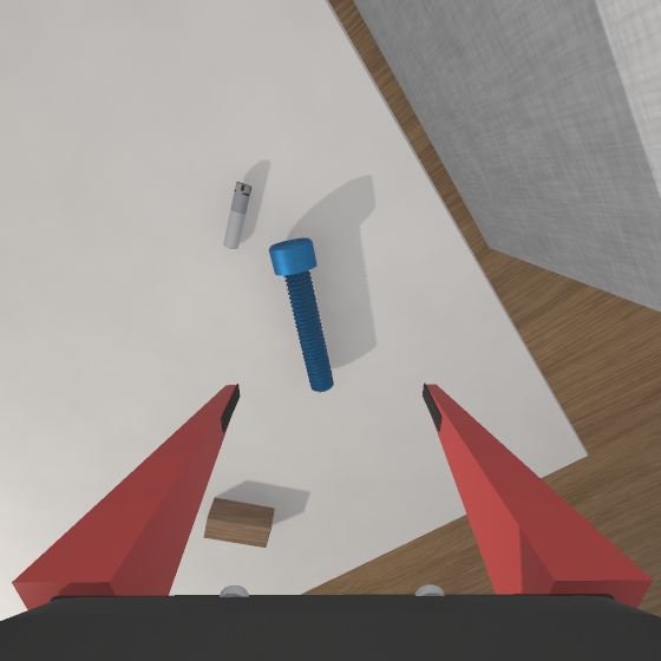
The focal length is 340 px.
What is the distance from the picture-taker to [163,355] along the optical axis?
284 millimetres

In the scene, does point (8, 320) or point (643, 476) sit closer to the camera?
point (8, 320)

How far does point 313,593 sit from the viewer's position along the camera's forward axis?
1.410 m

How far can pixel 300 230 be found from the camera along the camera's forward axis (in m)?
0.245

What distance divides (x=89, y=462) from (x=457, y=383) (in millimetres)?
359

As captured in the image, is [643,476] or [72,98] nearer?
[72,98]

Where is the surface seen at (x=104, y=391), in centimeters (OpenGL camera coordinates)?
(-20.0, -5.4, -29.7)

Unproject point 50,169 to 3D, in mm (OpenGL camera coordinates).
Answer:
(-190, 109, -227)

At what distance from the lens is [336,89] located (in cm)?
21.1

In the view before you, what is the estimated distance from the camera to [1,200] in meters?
0.234

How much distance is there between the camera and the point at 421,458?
332mm

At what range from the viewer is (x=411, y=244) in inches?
9.84

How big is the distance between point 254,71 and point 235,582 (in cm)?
50.9

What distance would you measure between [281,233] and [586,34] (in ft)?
1.017

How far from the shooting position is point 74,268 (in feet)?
0.832

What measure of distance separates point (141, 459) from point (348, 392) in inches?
8.48

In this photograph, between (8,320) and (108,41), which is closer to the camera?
(108,41)
